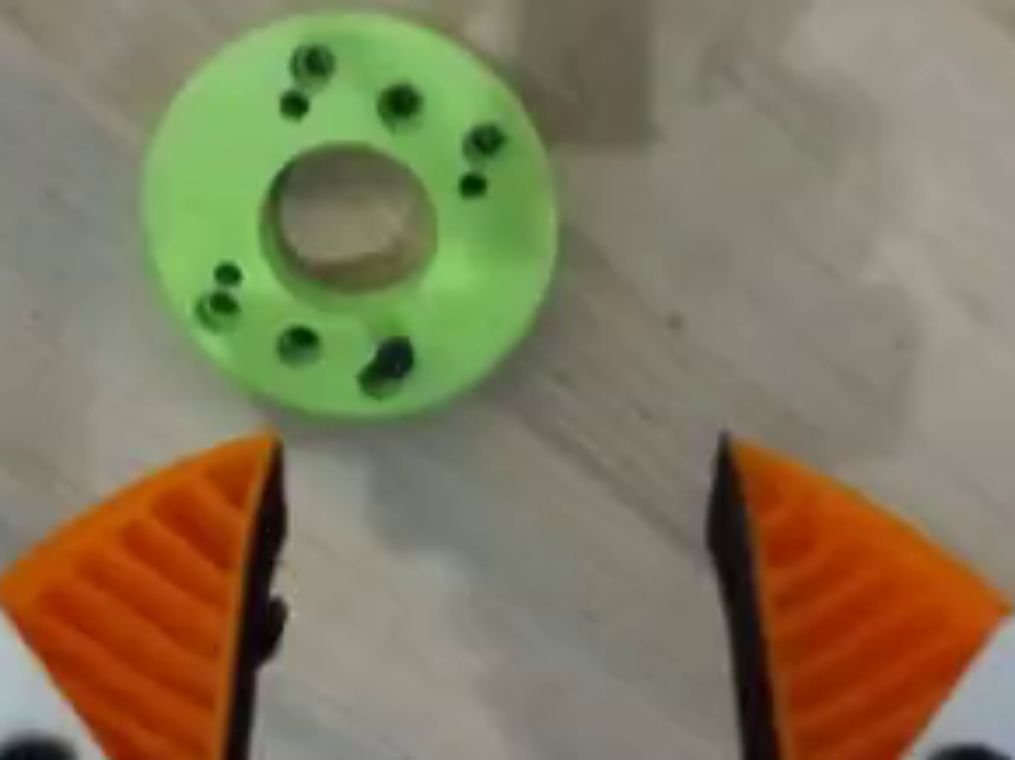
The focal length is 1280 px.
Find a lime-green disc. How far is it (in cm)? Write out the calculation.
Location: (351, 78)
Edge pixels: (145, 217), (558, 217)
Size in the image = 558 − 145 = 413 px
True size ≈ 8.8 cm
Distance = focal length × true size ÷ size in the image = 1280 × 8.8 ÷ 413 = 27.3 cm
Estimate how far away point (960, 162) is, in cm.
29.0
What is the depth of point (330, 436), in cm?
31.3
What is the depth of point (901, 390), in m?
0.312
